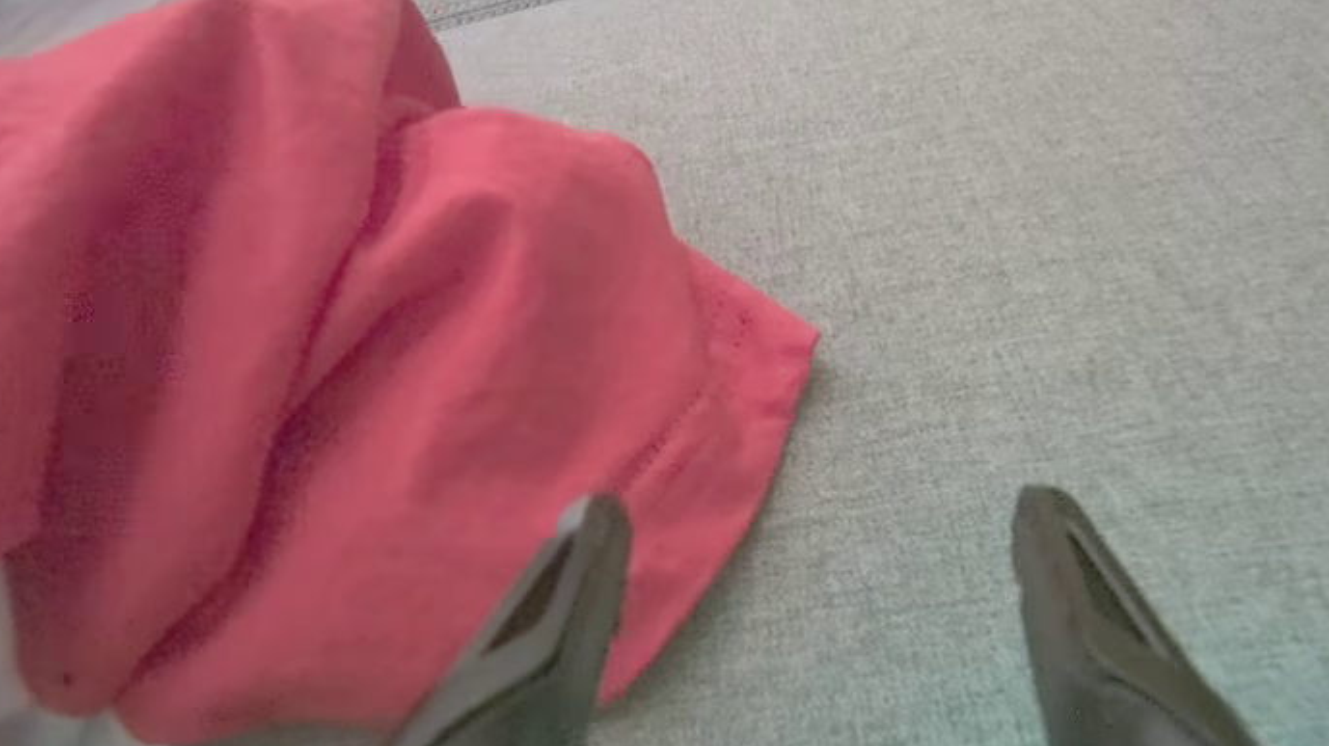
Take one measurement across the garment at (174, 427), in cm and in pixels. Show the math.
Physical size ≈ 9.7 cm
Edges: (72, 41), (253, 727)
Size in pixels = √((253 − 72)² + (727 − 41)²) = 709 px
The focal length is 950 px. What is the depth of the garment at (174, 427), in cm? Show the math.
Depth = focal length × physical size / size in pixels = 950 × 9.7 / 709 = 13.0 cm
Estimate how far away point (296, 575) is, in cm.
12.3
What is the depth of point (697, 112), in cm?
24.6
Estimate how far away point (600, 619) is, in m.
0.095
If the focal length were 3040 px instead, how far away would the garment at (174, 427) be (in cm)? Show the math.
Depth = focal length × physical size / size in pixels = 3040 × 9.7 / 709 = 41.6 cm
